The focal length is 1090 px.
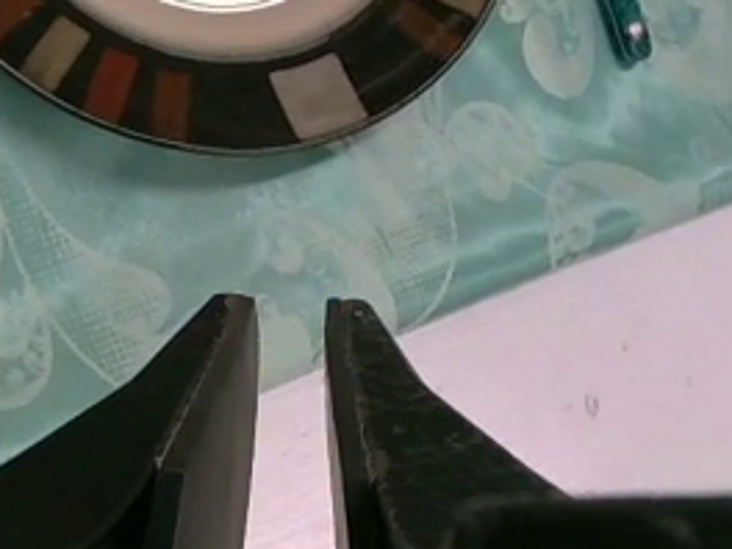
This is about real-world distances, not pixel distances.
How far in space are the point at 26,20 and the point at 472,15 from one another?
0.149m

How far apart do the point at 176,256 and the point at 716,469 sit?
23.4 cm

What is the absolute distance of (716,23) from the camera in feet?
1.440

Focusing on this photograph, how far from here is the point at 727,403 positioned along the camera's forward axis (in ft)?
1.446

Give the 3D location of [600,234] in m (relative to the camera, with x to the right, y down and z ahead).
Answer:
(0.087, -0.015, 0.407)

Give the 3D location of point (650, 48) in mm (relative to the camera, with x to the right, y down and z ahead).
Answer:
(111, -88, 422)

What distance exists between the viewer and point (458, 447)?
0.302ft

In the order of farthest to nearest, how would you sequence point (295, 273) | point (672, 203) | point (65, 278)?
point (672, 203), point (295, 273), point (65, 278)

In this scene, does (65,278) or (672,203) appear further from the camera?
(672,203)

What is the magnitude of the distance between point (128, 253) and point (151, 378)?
23.2cm

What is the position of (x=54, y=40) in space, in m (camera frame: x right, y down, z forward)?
(-0.092, -0.069, 0.314)

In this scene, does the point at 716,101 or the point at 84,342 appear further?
the point at 716,101

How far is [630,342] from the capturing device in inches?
16.61

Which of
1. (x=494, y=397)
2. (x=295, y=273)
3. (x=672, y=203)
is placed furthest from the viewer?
(x=672, y=203)

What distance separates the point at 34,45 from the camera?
310mm

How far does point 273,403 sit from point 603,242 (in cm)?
13.9

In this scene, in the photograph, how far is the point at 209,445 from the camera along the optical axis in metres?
0.109

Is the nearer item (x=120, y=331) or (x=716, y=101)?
(x=120, y=331)

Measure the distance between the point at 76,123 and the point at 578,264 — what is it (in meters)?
0.192

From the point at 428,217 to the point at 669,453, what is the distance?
0.455ft

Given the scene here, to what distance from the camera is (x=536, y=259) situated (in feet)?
1.300

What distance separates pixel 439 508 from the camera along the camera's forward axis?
0.256 feet

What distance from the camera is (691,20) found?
0.434 m
